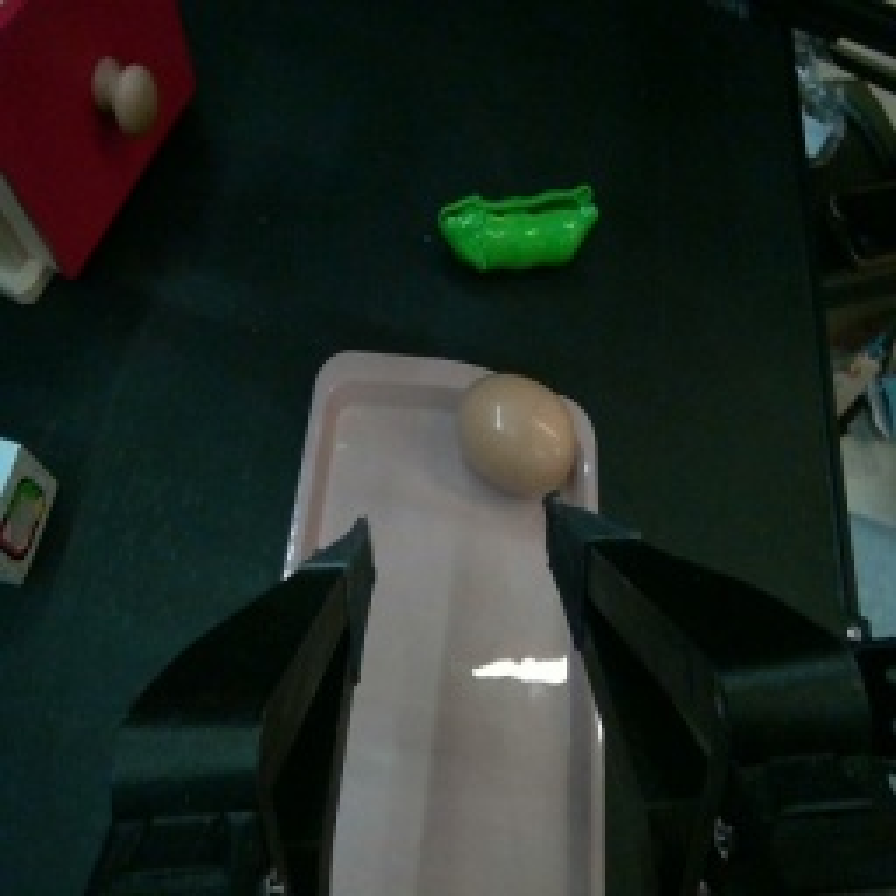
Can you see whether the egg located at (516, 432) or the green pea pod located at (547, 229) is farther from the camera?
The green pea pod
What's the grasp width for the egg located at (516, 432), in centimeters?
~5.4 centimeters
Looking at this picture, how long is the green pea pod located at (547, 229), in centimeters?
~8.7 centimeters
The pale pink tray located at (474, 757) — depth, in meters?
~0.245 meters
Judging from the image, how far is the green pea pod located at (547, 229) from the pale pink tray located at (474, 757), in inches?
~8.6 inches
